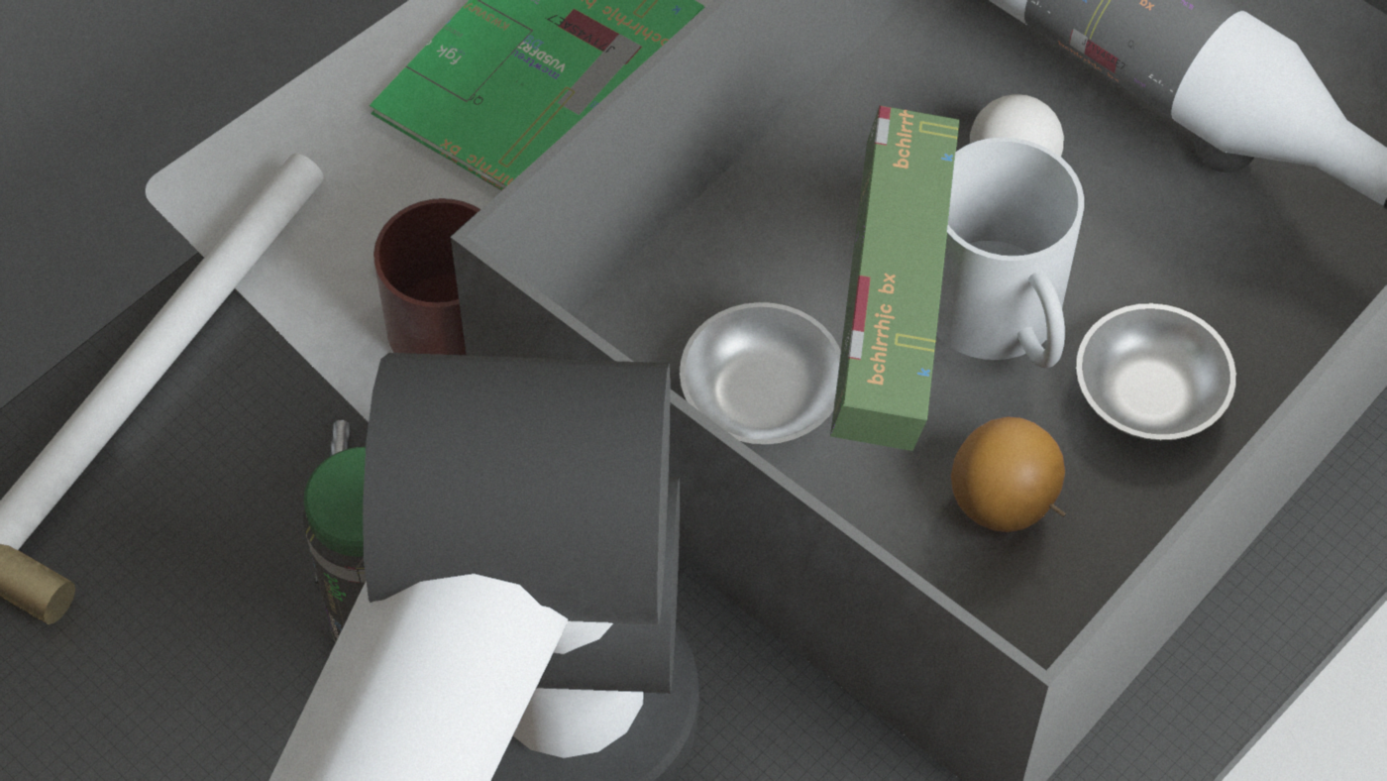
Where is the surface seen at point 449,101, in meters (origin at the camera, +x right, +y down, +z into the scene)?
(-0.153, -0.181, 1.691)

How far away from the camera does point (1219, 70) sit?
62.07 inches

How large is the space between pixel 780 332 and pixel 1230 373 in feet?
0.864

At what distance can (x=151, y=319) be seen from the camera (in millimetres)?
1620

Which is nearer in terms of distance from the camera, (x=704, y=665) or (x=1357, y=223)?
(x=704, y=665)

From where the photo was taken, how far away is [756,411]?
157.8 cm

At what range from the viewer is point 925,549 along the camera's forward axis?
1536 mm

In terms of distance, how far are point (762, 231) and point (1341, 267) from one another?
351 millimetres

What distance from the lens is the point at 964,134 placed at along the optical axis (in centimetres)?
168.7

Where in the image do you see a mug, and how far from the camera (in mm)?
[1009, 219], 1618 mm

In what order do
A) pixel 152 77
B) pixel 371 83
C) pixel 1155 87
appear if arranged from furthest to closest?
pixel 152 77 > pixel 371 83 > pixel 1155 87

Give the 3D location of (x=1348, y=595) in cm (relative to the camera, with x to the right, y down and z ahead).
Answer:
(37.0, 11.6, 152.6)

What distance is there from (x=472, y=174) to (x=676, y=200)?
0.436 feet

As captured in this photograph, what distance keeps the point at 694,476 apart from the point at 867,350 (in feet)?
0.373

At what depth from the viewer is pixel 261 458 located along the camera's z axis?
61.83 inches

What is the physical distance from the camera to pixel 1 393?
2079mm

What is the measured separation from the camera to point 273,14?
2.041 metres

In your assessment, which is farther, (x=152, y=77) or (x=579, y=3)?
(x=152, y=77)
